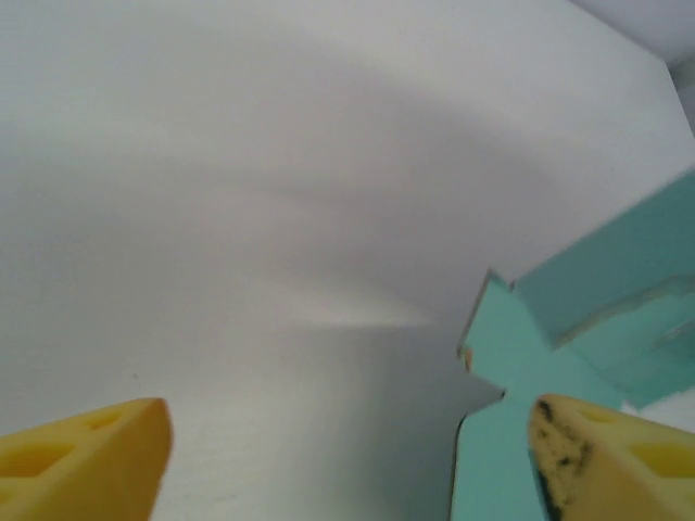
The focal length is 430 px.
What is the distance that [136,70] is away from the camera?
0.200 m

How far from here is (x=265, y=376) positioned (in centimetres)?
18.9

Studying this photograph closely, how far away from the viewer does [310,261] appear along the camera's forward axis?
0.718 feet

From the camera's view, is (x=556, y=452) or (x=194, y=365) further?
(x=194, y=365)

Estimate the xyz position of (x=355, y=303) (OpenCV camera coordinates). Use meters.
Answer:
(0.006, 0.023, 0.226)

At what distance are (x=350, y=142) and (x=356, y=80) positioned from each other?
5.0 centimetres

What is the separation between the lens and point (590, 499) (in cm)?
7.0

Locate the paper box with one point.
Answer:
(543, 347)

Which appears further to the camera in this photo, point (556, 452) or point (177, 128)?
point (177, 128)

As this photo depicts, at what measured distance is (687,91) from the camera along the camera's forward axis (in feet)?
2.197

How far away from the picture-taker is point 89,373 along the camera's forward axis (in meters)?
0.155

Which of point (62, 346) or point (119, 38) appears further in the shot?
point (119, 38)

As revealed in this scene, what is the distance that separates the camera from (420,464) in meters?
0.217

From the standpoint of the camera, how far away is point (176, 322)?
176 millimetres

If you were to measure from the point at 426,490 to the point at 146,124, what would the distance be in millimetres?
224

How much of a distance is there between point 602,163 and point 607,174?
13 mm

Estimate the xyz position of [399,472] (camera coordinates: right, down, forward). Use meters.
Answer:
(0.028, 0.105, 0.209)

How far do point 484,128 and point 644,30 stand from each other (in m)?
0.463
